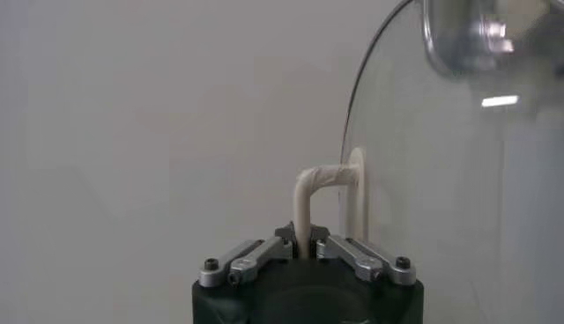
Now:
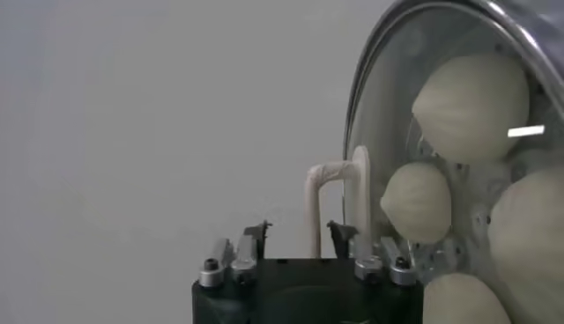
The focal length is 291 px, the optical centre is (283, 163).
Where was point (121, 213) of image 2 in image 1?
[196, 57]
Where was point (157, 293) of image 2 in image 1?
[226, 132]
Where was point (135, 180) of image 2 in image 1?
[209, 26]
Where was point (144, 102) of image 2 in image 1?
out of view
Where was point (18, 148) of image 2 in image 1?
out of view
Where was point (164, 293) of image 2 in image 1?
[232, 133]
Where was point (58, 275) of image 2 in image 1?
[144, 108]
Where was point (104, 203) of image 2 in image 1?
[182, 46]
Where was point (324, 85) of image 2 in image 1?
out of view
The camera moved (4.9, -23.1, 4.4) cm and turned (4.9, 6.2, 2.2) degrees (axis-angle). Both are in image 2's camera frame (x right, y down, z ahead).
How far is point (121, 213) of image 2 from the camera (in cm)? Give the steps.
Match in image 1: (196, 57)
Lens distortion: small
Without the rotation = (196, 57) rotated by (-4.9, -6.2, -2.2) degrees = (160, 85)
Parallax in y = 85 - 213 = -128 px
Pixels from centre = 85 - 163 = -78 px
Depth = (focal length * move down - pixels from centre * move ahead) / parallax = (291 * (-23.1) - (-78) * 4.4) / (-128) = (-6722.1 - (-343.2)) / (-128) = -6378.9 / (-128) = 49.8 cm
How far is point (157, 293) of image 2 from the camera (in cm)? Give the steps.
Match in image 1: (226, 132)
Lens distortion: small
Without the rotation = (226, 132) rotated by (-4.9, -6.2, -2.2) degrees = (192, 159)
Parallax in y = 159 - 293 = -134 px
Pixels from centre = 159 - 163 = -4 px
Depth = (focal length * move down - pixels from centre * move ahead) / parallax = (291 * (-23.1) - (-4) * 4.4) / (-134) = (-6722.1 - (-17.6)) / (-134) = -6704.5 / (-134) = 50.0 cm
